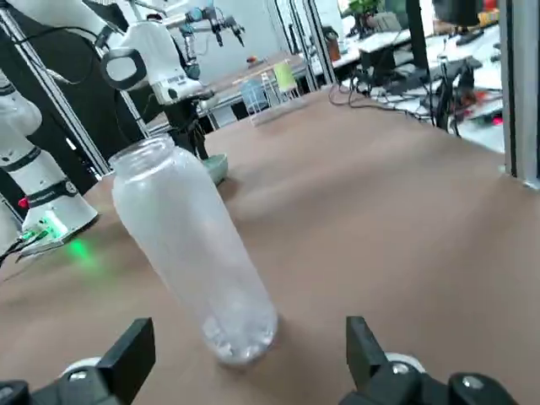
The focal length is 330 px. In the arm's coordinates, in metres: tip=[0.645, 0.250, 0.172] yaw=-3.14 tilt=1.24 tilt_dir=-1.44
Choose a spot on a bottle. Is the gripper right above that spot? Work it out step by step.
Bottle: at (198, 245)
Where the gripper would land: below the picture
Error right in the picture ≈ -0.066 m
Error up in the picture ≈ 0.124 m
Picture right, in the arm's axes = (cos(yaw), sin(yaw)) = (cos(-3.14), sin(-3.14)) = (-1.000, -0.002)
Picture up, in the arm's axes = (-sin(yaw), cos(yaw)) = (0.002, -1.000)
Move = error right × picture right + error up × picture up = -0.066 × (-1.000, -0.002) + 0.124 × (0.002, -1.000) = (0.066, -0.124) m
Target = tip + move = (0.645, 0.250) + (0.066, -0.124) = (0.711, 0.126) m
Distance to move = √(0.066² + (-0.124)²) = 0.140 m
Lined up (within 0.02 m)? 0.140 ≥ 0.02, so no
